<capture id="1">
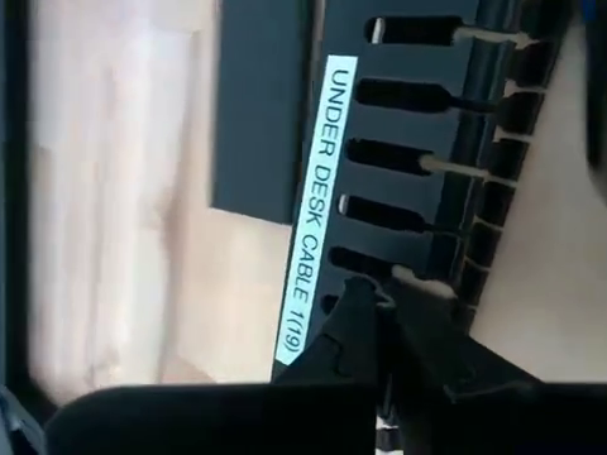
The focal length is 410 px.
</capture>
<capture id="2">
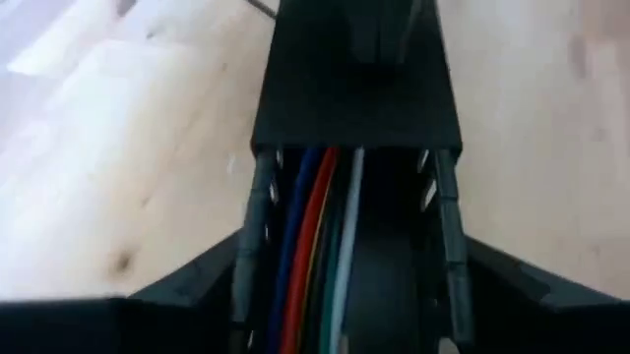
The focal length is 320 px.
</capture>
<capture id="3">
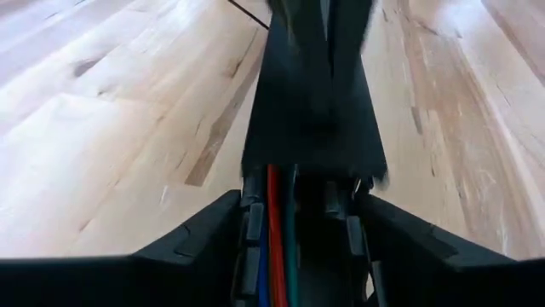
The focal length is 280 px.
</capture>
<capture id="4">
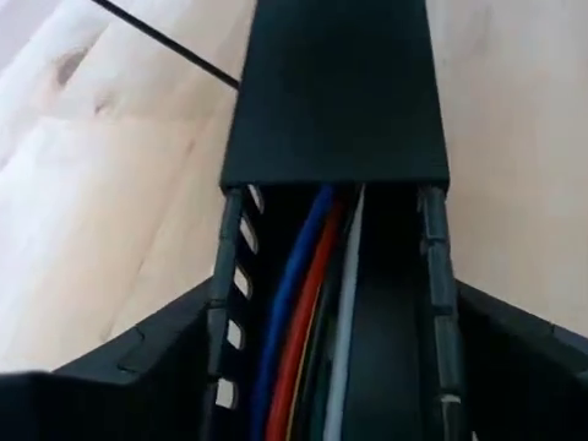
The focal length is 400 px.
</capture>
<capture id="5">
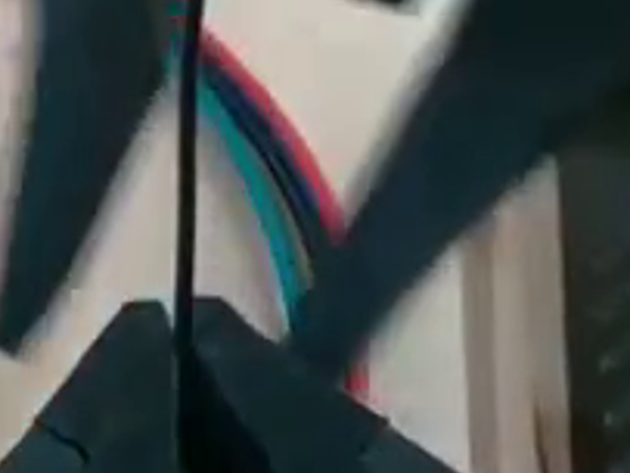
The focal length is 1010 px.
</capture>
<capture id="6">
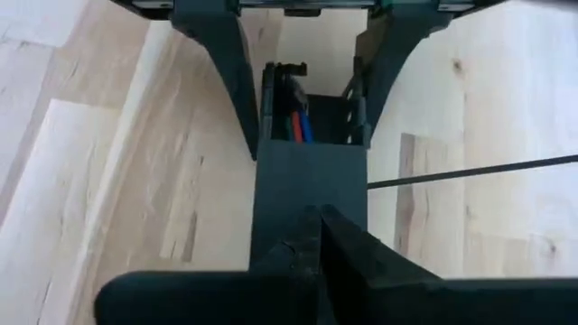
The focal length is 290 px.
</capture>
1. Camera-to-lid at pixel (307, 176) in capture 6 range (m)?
Its depth is about 0.115m.
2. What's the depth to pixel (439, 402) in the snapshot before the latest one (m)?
Around 0.242m.
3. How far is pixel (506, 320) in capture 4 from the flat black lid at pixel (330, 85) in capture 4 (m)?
approx 0.070m
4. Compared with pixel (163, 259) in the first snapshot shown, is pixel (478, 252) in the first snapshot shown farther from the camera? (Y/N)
N.
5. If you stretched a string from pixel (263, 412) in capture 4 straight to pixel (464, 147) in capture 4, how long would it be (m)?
About 0.112m, straight-line.
